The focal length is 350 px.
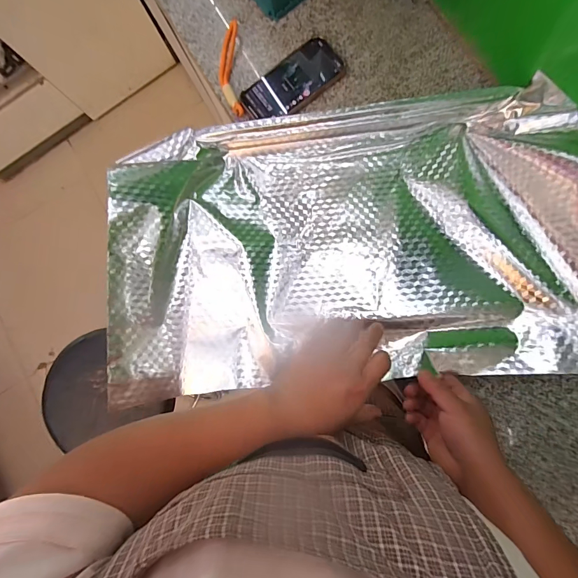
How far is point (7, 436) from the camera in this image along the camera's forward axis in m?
1.613

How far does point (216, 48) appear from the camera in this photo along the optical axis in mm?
540

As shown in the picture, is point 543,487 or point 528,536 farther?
point 543,487

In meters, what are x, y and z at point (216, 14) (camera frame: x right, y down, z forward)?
(-0.110, -0.415, 0.538)

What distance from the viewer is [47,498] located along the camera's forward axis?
25.7cm

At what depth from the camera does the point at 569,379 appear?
451mm

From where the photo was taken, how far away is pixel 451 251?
45.2 centimetres

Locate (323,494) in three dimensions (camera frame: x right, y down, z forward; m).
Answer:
(0.023, 0.134, 0.231)

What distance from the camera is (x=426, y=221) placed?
466 mm

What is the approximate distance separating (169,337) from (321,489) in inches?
12.54

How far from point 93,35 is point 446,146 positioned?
1224mm

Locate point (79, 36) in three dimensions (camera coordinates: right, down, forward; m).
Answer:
(-0.656, -0.792, 1.114)

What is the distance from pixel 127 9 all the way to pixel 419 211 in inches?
46.51

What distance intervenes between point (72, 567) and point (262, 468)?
13.3 centimetres

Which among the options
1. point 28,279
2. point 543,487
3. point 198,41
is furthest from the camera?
point 28,279

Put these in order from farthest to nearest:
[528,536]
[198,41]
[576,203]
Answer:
1. [198,41]
2. [576,203]
3. [528,536]

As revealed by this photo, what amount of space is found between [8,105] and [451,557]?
64.08 inches

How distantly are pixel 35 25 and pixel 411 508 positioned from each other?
1429 millimetres

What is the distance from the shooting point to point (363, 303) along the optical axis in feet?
1.518

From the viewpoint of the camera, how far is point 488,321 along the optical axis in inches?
16.88

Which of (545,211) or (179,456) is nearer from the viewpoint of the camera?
(179,456)

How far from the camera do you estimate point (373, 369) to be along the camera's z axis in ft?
1.141

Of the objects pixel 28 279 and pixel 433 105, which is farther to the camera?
pixel 28 279
